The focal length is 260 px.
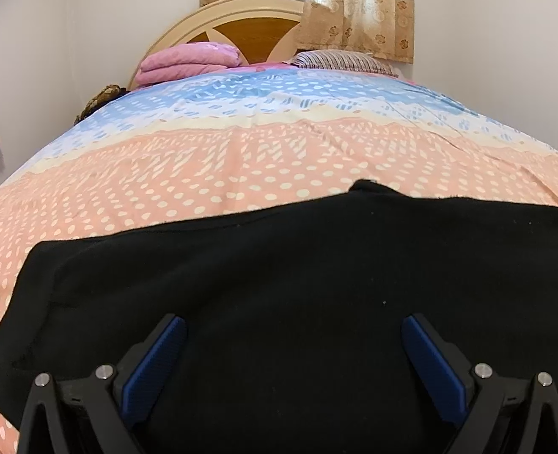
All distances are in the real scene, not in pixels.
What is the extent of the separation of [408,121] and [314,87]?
0.339m

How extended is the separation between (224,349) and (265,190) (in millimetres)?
134

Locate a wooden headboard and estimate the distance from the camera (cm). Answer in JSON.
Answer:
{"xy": [257, 33], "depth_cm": 134.7}

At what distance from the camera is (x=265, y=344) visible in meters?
0.094

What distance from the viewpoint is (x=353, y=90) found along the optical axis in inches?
24.37

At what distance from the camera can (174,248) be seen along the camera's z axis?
130 mm

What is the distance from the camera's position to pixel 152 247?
0.129 meters

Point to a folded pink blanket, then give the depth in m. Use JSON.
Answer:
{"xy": [189, 61], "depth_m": 1.111}

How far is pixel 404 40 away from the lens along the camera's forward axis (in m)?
1.358

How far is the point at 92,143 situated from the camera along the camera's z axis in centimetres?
39.1

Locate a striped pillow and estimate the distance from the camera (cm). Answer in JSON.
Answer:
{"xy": [341, 61], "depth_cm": 123.3}

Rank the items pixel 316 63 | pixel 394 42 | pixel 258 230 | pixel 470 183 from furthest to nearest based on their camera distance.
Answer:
1. pixel 394 42
2. pixel 316 63
3. pixel 470 183
4. pixel 258 230

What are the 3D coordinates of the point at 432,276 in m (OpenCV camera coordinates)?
(0.077, 0.024, 0.112)

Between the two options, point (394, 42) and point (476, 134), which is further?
point (394, 42)

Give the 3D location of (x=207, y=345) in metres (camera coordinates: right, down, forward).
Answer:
(-0.030, 0.048, 0.095)

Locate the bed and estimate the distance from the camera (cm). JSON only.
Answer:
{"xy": [257, 164], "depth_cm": 24.4}

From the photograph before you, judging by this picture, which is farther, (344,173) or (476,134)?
(476,134)

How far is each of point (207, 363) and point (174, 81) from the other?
4.410 ft

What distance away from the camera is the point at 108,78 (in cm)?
141.3

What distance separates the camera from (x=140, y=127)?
0.402m

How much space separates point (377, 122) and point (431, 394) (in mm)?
386
